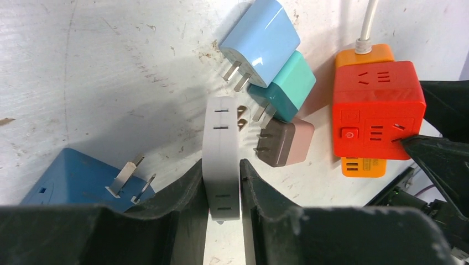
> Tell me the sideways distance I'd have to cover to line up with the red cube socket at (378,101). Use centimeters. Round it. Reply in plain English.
In the left-right direction, the red cube socket at (378,101) is displaced from the claw by 11 cm to the right.
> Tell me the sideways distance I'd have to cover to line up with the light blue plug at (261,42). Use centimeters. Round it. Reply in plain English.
In the left-right direction, the light blue plug at (261,42) is displaced from the claw by 2 cm to the right.
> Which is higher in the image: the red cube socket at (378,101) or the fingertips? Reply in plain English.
The red cube socket at (378,101) is higher in the image.
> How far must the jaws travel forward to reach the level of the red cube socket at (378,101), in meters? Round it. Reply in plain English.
Moving straight along its axis, the tool tip reaches the level of the red cube socket at (378,101) after 0.05 m.
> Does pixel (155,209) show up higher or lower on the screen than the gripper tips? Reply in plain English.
Pixel (155,209) is lower in the picture.
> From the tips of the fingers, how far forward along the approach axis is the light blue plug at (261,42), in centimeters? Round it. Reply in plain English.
In the pointing direction, the distance still to close between the jaws and the light blue plug at (261,42) is 6 cm.
